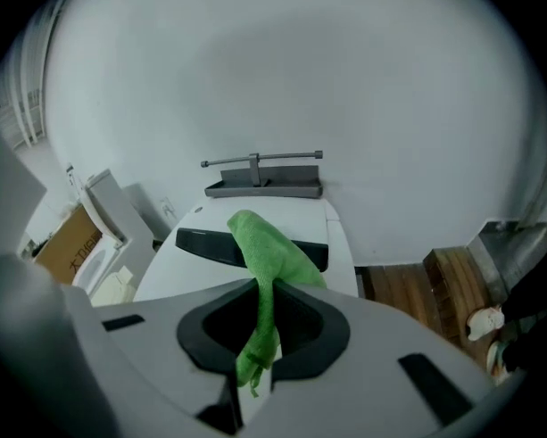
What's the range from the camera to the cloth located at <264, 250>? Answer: 10.8 cm
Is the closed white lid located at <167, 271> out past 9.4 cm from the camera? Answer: yes
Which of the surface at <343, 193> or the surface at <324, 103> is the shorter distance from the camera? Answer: the surface at <324, 103>
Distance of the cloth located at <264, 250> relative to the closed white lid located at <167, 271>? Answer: 24.2 cm
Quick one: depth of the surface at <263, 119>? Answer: 27.1 cm
